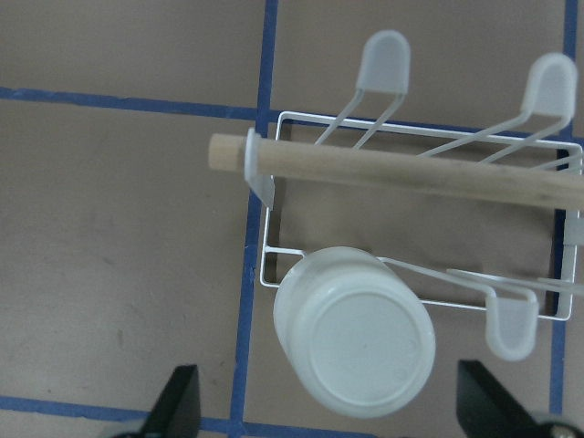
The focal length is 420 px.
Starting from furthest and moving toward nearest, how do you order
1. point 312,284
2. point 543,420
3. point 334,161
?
point 543,420, point 312,284, point 334,161

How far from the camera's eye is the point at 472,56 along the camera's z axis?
332 mm

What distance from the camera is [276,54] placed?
1.094 feet

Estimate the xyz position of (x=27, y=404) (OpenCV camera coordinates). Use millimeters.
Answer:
(-205, 144, 319)

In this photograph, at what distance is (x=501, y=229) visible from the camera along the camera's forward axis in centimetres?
32.3

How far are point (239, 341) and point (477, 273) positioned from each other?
7.42 inches

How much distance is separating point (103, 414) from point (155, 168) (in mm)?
191

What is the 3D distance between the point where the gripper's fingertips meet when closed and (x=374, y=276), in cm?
4.3

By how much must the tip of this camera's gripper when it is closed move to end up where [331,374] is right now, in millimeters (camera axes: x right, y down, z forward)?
(3, 2, 7)

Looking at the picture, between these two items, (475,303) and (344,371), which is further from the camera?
(475,303)

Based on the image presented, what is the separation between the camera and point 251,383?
0.318 m

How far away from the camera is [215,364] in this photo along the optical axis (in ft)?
1.048

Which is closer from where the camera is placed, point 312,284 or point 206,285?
point 312,284

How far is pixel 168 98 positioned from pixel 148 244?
115 mm

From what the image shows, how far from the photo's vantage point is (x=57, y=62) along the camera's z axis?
334 millimetres

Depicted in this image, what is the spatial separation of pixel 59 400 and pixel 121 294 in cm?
9.2

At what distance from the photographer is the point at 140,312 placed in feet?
1.056

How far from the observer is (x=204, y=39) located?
334 mm

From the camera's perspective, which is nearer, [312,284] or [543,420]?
[312,284]

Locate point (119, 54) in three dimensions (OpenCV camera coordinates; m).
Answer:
(-0.141, -0.129, 0.334)

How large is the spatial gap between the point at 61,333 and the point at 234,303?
0.134 m

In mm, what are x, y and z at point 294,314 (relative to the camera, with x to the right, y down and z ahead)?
(-1, 42, 180)

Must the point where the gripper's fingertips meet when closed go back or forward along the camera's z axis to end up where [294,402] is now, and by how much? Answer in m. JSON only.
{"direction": "forward", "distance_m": 0.158}

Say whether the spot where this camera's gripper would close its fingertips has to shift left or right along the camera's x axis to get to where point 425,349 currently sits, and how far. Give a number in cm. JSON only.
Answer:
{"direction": "right", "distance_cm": 4.1}

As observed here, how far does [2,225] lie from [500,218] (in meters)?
0.386

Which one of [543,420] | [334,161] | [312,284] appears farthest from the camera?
[543,420]

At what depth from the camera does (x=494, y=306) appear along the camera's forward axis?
0.168m
